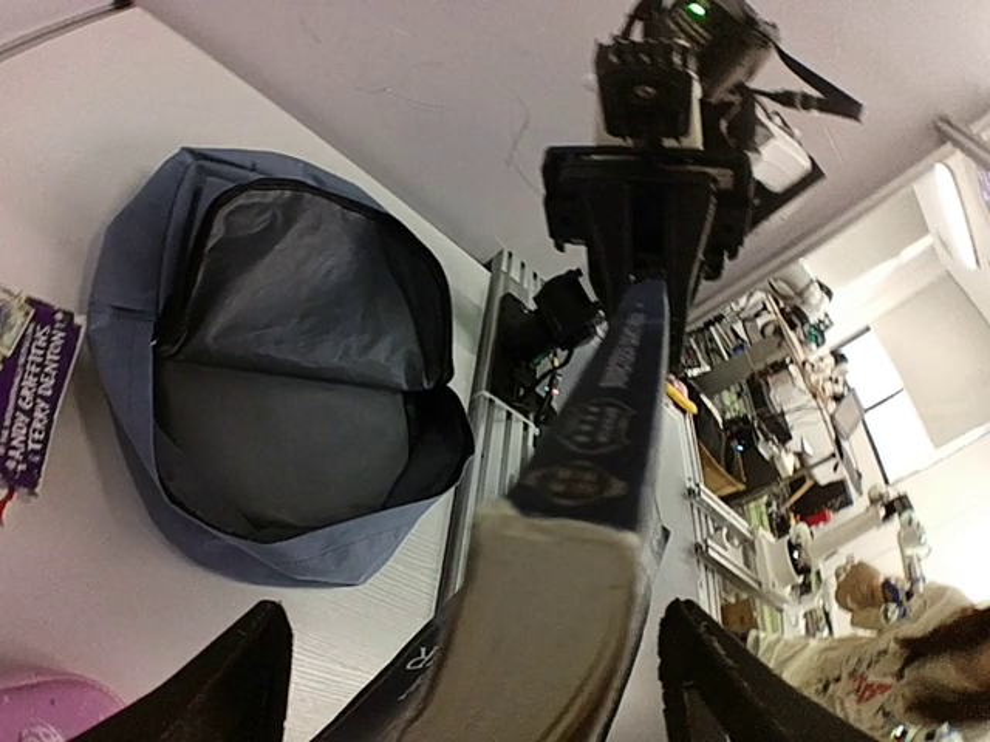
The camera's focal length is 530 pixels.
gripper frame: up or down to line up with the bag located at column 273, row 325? down
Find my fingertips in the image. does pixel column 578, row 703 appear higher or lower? lower
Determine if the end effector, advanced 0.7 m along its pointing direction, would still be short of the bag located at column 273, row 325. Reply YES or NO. NO
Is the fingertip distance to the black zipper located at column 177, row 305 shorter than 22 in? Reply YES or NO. YES
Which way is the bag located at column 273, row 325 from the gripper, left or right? left
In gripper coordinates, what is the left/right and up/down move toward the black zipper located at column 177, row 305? left by 0.237 m / down by 0.028 m
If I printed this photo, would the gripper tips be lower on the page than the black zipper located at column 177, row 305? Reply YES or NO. YES
